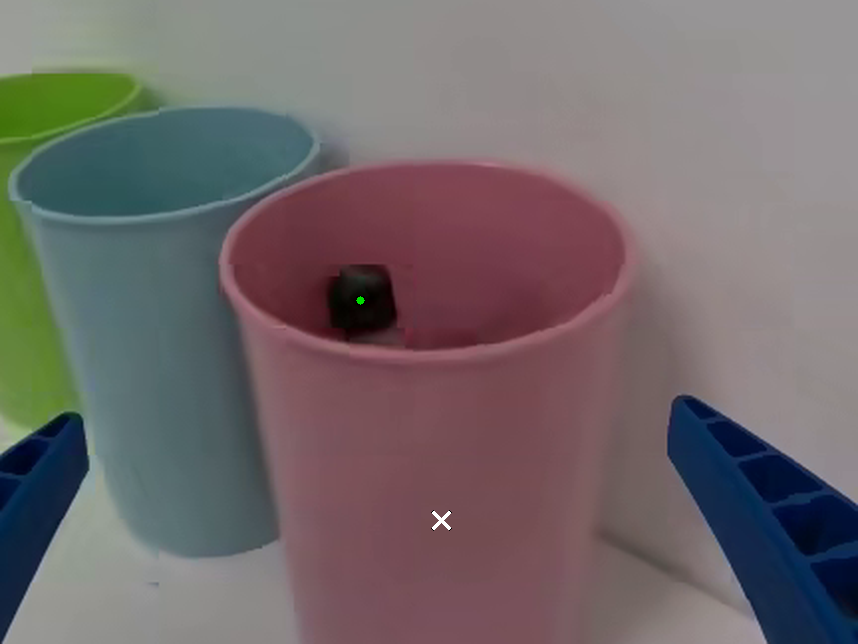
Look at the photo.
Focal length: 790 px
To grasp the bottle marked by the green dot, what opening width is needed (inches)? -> 1.3 inches
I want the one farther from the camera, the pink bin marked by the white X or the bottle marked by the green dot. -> I'd go with the bottle.
